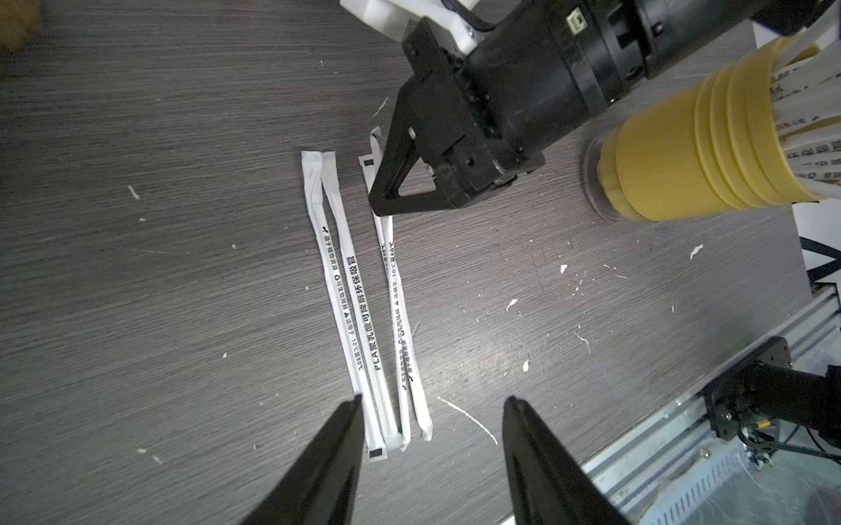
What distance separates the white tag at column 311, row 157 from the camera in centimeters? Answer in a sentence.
The camera is separated from the white tag at column 311, row 157 by 22.3 centimeters.
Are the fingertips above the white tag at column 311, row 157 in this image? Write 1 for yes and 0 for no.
0.
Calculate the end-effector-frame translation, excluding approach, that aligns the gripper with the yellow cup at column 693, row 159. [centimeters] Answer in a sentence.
The in-plane displacement between the gripper axis and the yellow cup at column 693, row 159 amounts to 21.5 centimeters right and 4.3 centimeters up.
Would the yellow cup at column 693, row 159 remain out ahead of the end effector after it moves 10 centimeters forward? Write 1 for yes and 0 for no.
1
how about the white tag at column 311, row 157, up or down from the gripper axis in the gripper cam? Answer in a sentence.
Aiming the end effector at the white tag at column 311, row 157 requires, in the camera image, a move up.
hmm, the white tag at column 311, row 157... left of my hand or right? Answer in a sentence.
Measured against the claw, the white tag at column 311, row 157 lies left.
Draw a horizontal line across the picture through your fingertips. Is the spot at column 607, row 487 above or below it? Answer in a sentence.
In the picture, the spot at column 607, row 487 is below the fingertips.
